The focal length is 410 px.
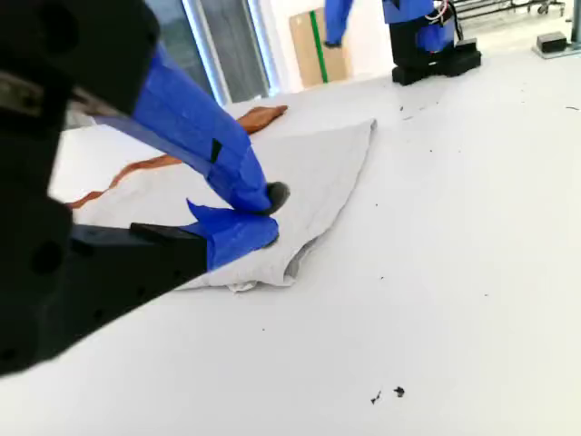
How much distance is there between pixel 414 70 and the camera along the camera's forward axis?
23.30 inches

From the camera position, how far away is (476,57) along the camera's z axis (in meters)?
0.569

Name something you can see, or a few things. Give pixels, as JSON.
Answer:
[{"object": "grey cloth", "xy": [317, 177]}]

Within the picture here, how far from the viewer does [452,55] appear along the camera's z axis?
0.577 meters
